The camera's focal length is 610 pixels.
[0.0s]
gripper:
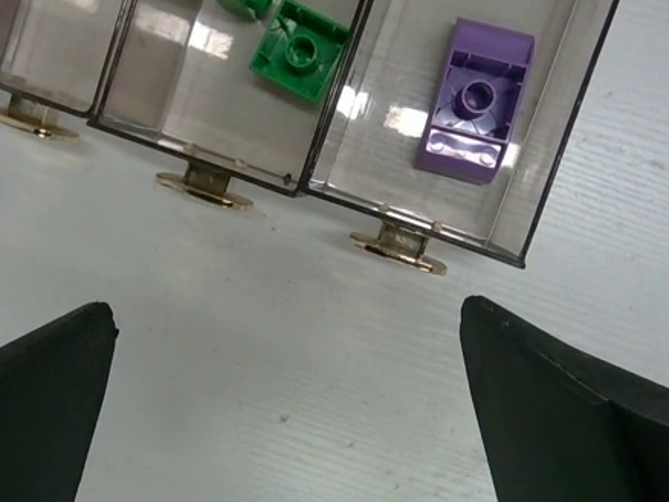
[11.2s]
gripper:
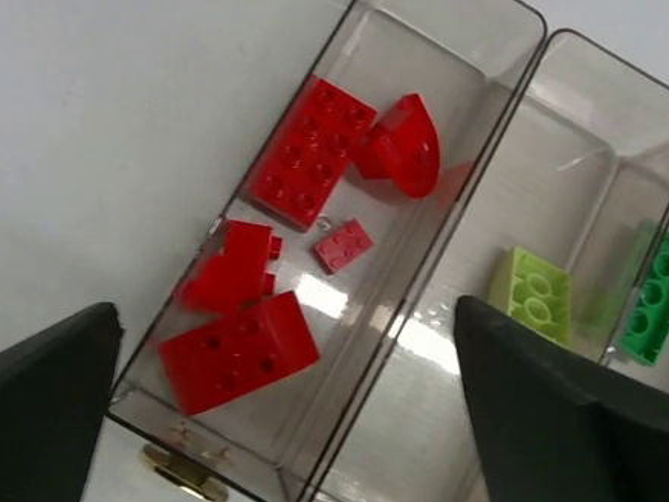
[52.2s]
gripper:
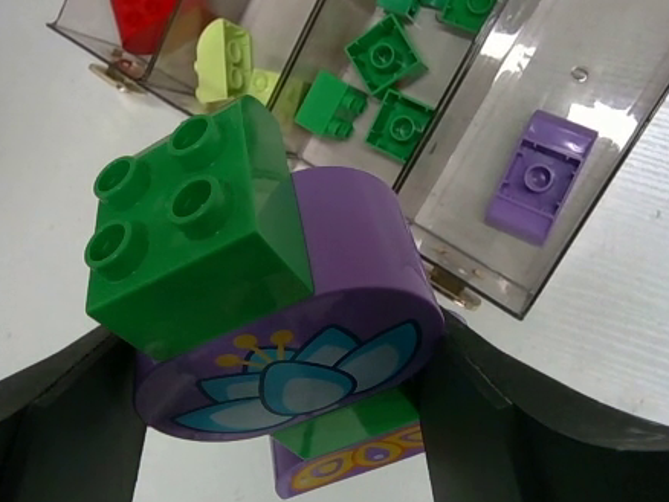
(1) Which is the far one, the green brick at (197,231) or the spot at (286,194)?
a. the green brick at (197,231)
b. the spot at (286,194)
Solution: b
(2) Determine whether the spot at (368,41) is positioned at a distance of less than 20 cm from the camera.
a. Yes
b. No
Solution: b
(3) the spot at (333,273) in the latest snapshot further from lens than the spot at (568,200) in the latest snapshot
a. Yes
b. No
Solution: b
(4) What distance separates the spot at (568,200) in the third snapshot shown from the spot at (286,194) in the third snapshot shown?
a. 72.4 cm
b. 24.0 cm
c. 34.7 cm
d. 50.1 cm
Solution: b
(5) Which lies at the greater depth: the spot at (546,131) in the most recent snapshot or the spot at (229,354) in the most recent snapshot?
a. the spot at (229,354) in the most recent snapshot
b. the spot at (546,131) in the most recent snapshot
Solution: b
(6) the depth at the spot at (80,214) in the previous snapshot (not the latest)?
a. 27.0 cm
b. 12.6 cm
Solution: a
